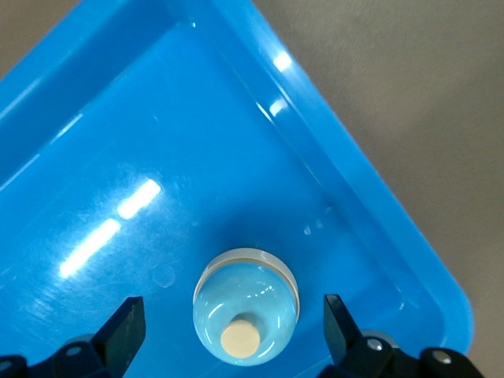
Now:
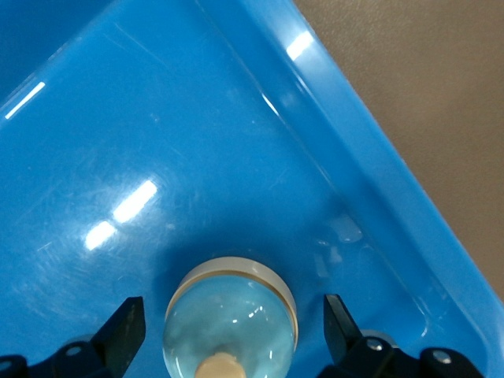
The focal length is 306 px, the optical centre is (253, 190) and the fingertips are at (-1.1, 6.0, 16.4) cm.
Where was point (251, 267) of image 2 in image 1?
[260, 255]
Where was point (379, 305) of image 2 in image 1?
[364, 285]
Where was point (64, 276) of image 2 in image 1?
[109, 266]
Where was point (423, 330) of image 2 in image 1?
[400, 305]
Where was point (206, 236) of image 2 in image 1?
[224, 231]
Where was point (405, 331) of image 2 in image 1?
[386, 306]
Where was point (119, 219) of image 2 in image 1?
[154, 219]
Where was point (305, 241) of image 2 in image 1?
[301, 231]
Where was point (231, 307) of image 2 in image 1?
[246, 286]
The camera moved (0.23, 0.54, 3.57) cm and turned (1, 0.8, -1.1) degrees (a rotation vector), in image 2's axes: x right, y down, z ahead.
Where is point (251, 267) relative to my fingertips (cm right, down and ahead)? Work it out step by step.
Same point in image 1: (260, 255)
Lens distortion: small
Corrected for the turn = (260, 255) rotated by (-1, -0.8, 1.1) degrees = (254, 261)
Shift in y = 261 − 267 = -6 px, too small to triangulate
Depth by eye ≈ 14.4 cm
Right of the camera = (x − centre x) × depth / focal length = (251 − 253) × 14.4 / 306 = -0.1 cm
Down from the camera = (y − centre y) × depth / focal length = (267 − 190) × 14.4 / 306 = 3.6 cm
From the fingertips = (right, down, depth) − fingertips = (-0.1, 3.6, 14.4) − (-1.1, 6.0, 16.4) = (1.0, -2.4, -2.0) cm
Between the fingers? no
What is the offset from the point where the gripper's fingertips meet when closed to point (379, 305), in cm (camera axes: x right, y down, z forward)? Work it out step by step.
Same point in image 1: (364, 285)
Lens distortion: small
Corrected for the turn = (364, 285) rotated by (-1, -0.8, 1.1) degrees = (358, 292)
Shift in x = 358 − 379 = -21 px
Pixels from centre = 358 − 253 = 105 px
Depth = (focal length × move right − pixels from centre × move ahead) / shift = (306 × 0.23 − 105 × 3.57) / (-21) = (70.38 − 374.85) / (-21) = -304.47 / (-21) = 14.5 cm
Right of the camera = (x − centre x) × depth / focal length = (379 − 253) × 14.5 / 306 = 6.0 cm
Down from the camera = (y − centre y) × depth / focal length = (305 − 190) × 14.5 / 306 = 5.4 cm
From the fingertips = (right, down, depth) − fingertips = (6.0, 5.4, 14.5) − (-1.1, 6.0, 16.4) = (7.1, -0.6, -1.9) cm
Between the fingers? no
